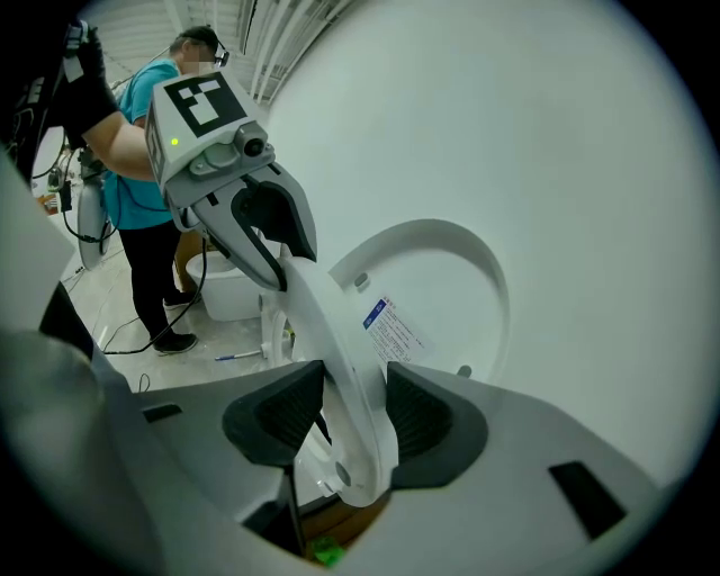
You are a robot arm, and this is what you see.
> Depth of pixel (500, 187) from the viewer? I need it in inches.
8.5 inches
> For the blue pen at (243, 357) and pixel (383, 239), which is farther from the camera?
the blue pen at (243, 357)
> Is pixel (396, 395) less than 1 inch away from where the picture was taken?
no
